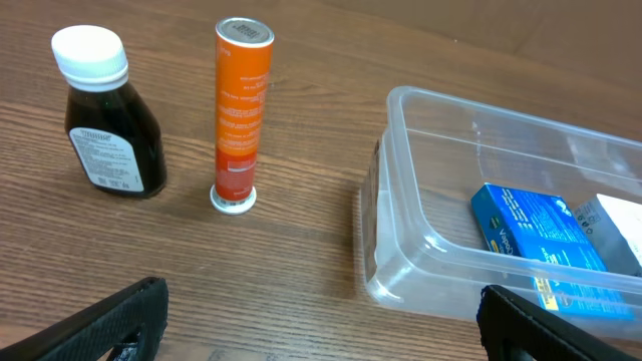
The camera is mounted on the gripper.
What is the direct line distance between point 231,227 and point 439,48, in cm?
Answer:
The direct distance between point 231,227 and point 439,48 works out to 46.5cm.
What's the spatial distance between point 143,207 and point 194,273, in cm?
Answer:
Going straight from point 143,207 to point 194,273 covers 6.3cm.
distance from point 348,306 to point 424,14, in cm?
Answer:
Measured in 3D, the distance from point 348,306 to point 424,14 is 51.8cm.
Does the camera see point 273,151 from a shorter distance than point 439,48? Answer yes or no.
Answer:
yes
Need depth of point 348,306 from the camera. Give it in cm.
Answer:
Point 348,306 is at a depth of 22.1cm.
More than 31cm between the camera and point 194,273? Answer yes or no.
Answer:
no
